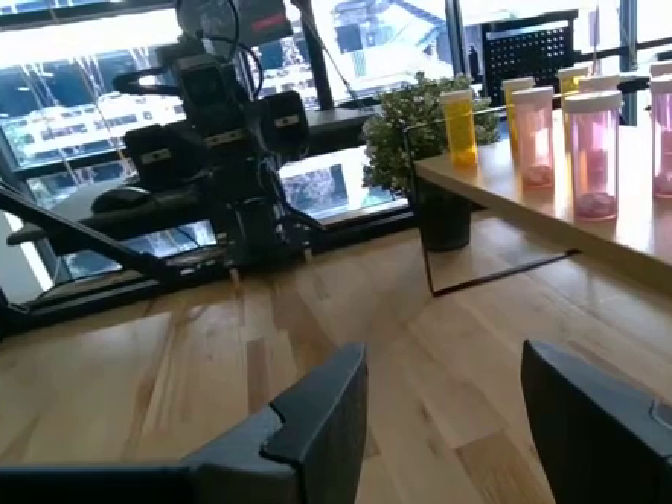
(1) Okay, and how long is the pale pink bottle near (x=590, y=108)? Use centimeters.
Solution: My estimate is 6.4 centimeters.
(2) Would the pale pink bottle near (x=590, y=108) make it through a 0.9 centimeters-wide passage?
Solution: No
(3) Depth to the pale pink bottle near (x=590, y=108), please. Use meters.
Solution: Roughly 0.237 meters.
